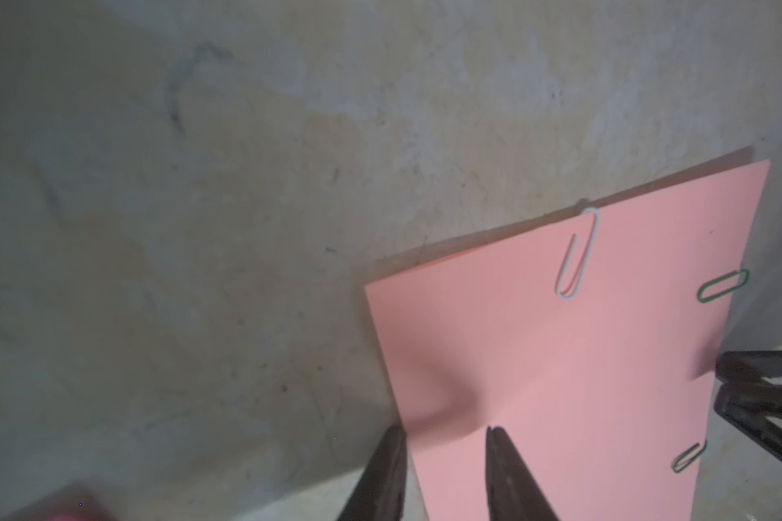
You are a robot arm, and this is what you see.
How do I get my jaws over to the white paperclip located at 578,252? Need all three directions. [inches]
You'd move 2 in right, 2 in up and 1 in forward.
